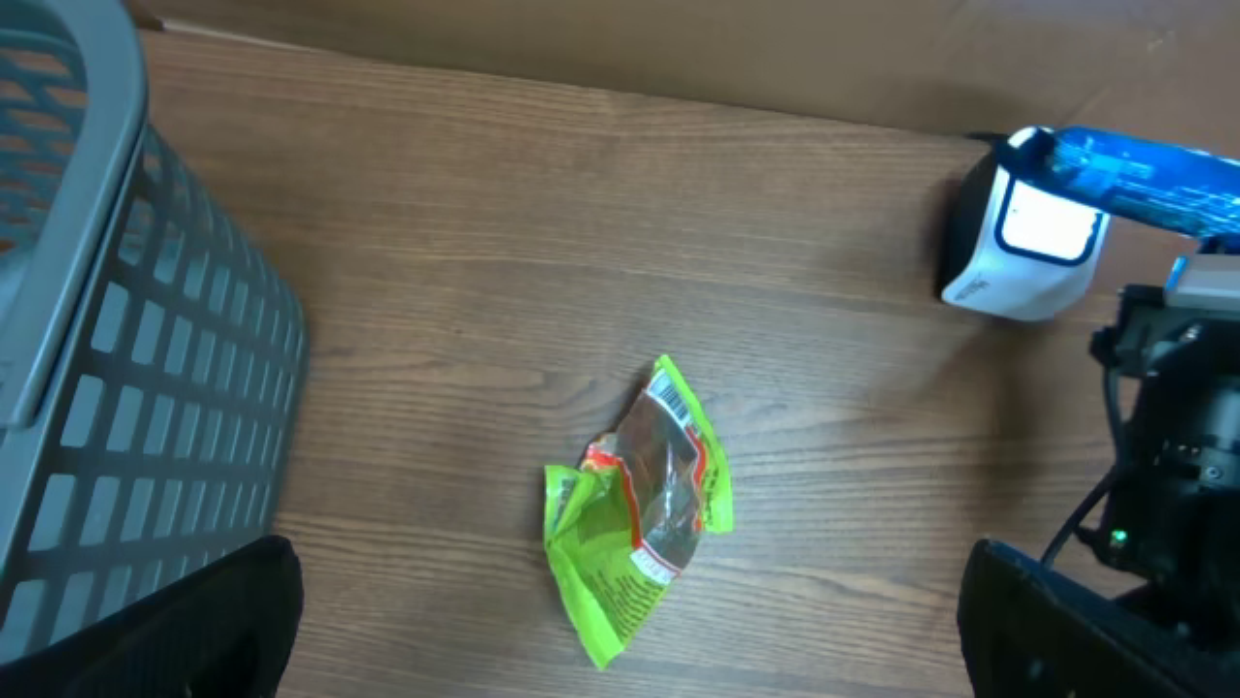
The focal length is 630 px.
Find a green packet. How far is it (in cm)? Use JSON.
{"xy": [640, 501], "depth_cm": 40.5}
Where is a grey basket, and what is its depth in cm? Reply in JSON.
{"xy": [152, 326], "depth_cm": 27.4}
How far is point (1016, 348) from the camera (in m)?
0.507
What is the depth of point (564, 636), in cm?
43.7
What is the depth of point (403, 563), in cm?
44.4
